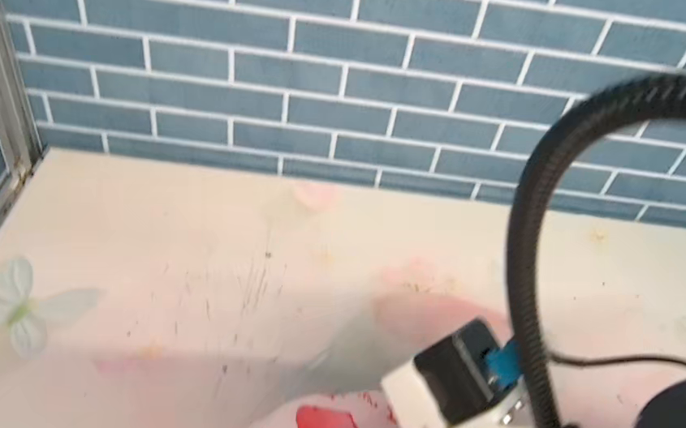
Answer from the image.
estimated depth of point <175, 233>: 56.9 cm.
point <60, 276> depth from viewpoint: 50.7 cm.
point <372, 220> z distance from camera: 62.9 cm.
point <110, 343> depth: 46.4 cm.
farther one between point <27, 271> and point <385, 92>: Point <385, 92>.
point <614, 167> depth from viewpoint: 69.1 cm.
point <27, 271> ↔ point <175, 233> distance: 14.4 cm.
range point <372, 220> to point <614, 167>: 31.1 cm.
